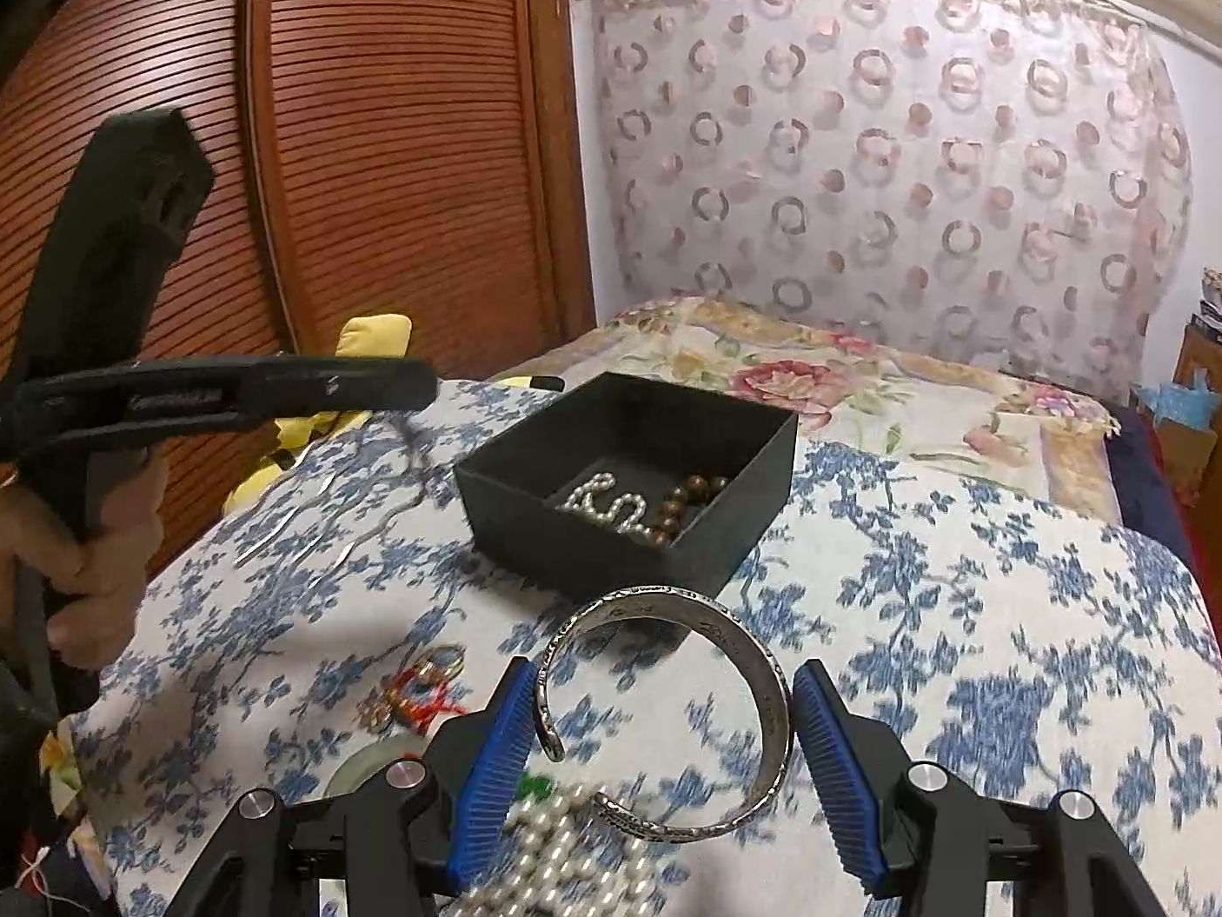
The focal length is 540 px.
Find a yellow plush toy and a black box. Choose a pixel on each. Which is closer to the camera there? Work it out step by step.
Yellow plush toy: pixel (376, 337), depth ≈ 60.6 cm
Black box: pixel (647, 431), depth ≈ 32.3 cm
Comparison: 32.3 < 60.6
Closer: black box
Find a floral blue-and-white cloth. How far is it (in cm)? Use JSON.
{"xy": [1039, 651], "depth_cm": 20.3}
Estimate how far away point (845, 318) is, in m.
1.858
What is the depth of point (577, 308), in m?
1.549
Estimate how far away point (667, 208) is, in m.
1.887
